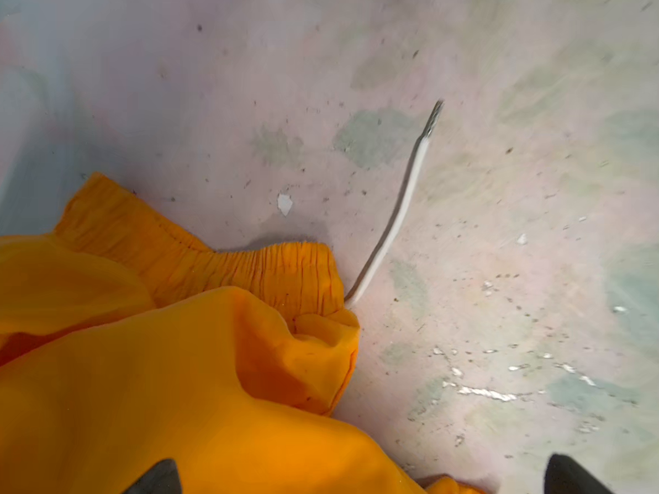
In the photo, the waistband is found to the left of the gripper.
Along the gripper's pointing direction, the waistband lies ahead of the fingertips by 14.3 centimetres.
